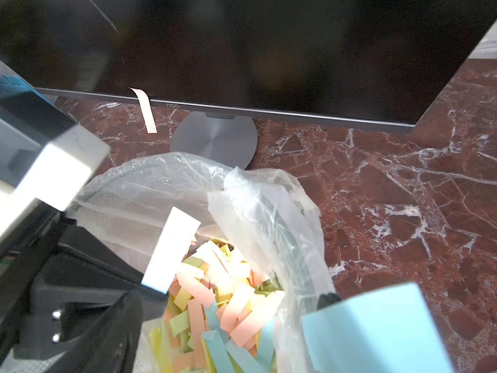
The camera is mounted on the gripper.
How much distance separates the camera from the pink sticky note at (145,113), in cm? 37.6cm
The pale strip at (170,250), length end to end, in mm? 58mm
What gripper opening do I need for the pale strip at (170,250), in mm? 20mm
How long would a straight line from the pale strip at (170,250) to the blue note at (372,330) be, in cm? 12.6cm
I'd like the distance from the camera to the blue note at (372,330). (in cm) 5.8cm
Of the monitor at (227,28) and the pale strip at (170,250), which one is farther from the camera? The monitor
